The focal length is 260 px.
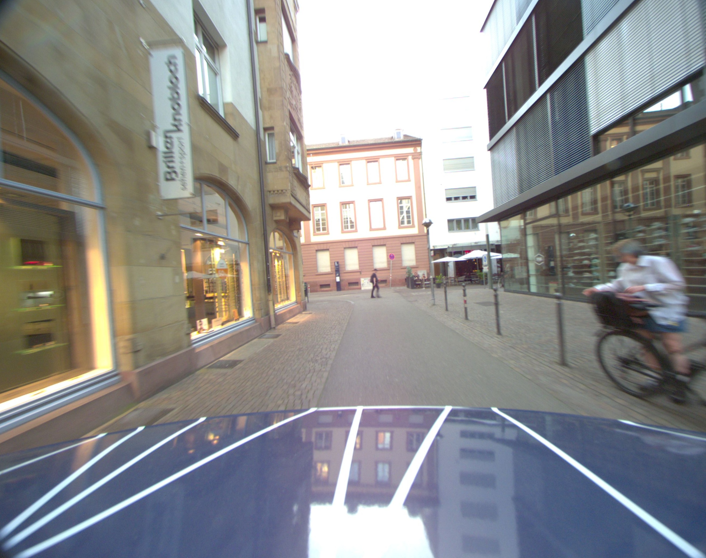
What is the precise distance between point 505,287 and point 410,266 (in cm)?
1175

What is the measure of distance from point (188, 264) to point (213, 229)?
3548mm

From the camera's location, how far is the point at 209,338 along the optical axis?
5.53 metres

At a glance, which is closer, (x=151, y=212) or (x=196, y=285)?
(x=151, y=212)

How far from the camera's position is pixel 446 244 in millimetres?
24334

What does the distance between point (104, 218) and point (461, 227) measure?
84.4 ft

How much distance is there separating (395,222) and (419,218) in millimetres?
2310

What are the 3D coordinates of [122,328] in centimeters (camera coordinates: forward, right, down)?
(335, -286, 62)

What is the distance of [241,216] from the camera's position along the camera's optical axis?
6854 millimetres

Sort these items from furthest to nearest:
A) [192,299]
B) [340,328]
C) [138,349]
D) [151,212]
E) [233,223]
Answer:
[340,328]
[233,223]
[192,299]
[151,212]
[138,349]

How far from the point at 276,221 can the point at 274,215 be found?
0.67ft

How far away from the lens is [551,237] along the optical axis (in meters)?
23.6

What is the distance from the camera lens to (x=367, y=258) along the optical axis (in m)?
24.9

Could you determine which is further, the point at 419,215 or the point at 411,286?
the point at 419,215

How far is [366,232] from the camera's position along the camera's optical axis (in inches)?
971

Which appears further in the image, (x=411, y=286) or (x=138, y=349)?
(x=411, y=286)

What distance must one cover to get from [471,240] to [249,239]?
870 inches

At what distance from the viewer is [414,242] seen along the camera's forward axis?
80.4 feet

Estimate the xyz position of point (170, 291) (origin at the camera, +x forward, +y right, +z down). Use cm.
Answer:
(413, -280, 20)

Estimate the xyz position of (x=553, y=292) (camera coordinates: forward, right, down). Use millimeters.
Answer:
(9824, 7731, 506)

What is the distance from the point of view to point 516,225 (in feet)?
78.4

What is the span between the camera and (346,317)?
10.1 m

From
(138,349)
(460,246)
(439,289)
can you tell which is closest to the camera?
(138,349)
